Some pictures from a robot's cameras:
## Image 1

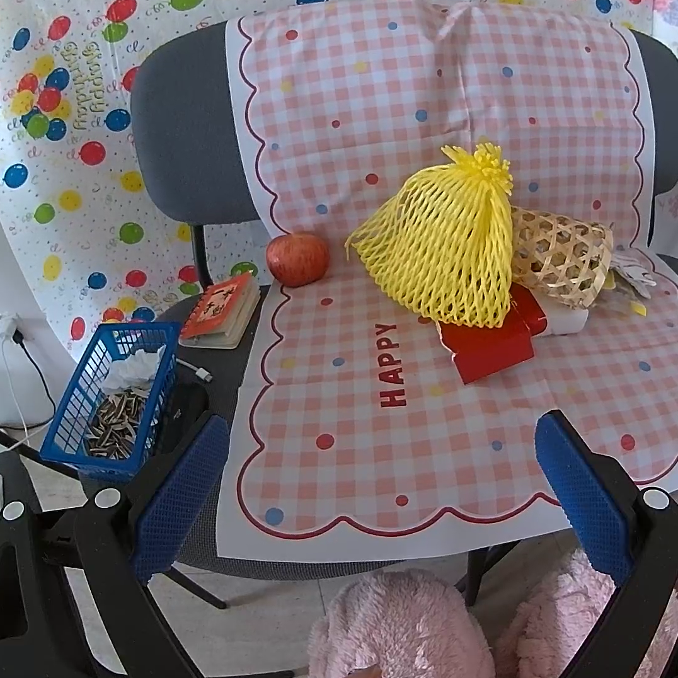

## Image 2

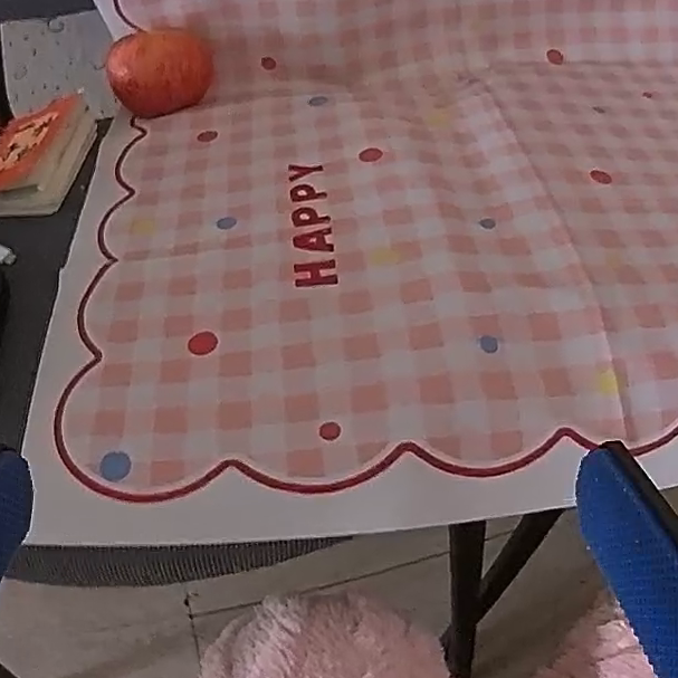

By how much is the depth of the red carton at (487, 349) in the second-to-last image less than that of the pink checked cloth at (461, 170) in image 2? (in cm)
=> 9.4cm.
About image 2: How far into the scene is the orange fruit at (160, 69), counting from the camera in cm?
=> 49.1cm.
